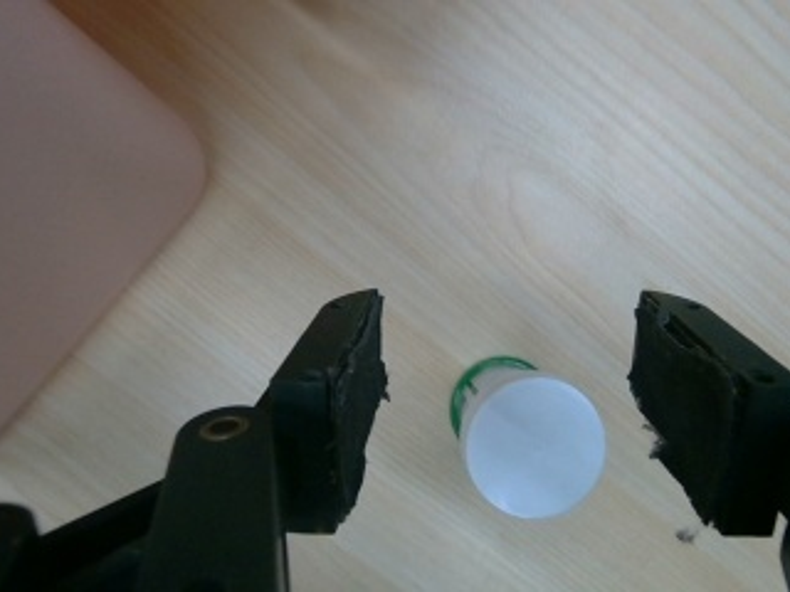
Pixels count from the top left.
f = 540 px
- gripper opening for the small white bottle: 0.038 m.
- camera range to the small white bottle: 0.148 m.
